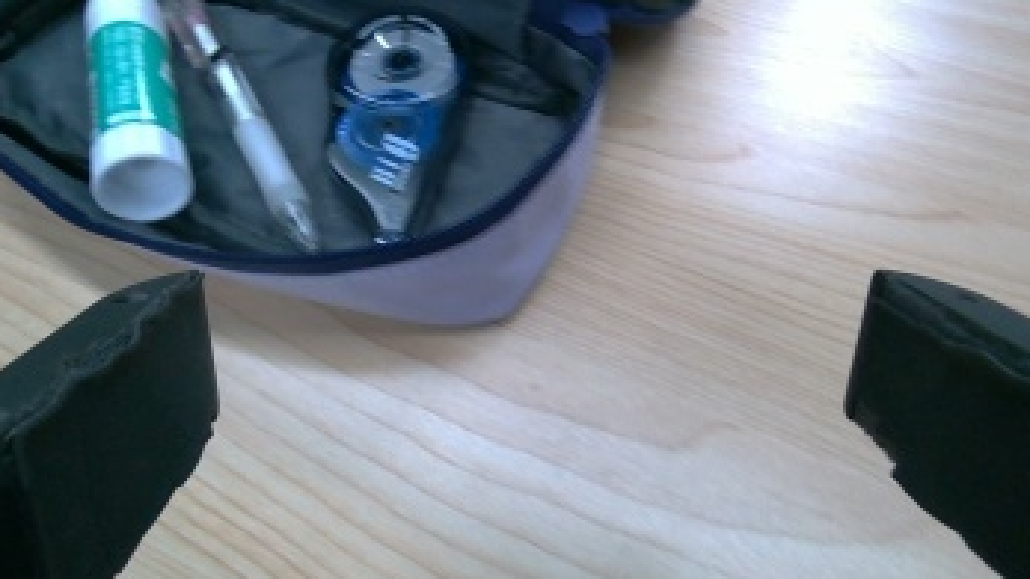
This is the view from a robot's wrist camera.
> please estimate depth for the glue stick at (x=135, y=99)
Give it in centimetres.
18.7 cm
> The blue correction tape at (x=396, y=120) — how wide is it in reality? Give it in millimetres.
34 mm
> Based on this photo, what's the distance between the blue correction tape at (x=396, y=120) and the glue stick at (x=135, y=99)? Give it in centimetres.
7.6 cm
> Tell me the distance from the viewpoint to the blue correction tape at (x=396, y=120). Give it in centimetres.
19.6 cm
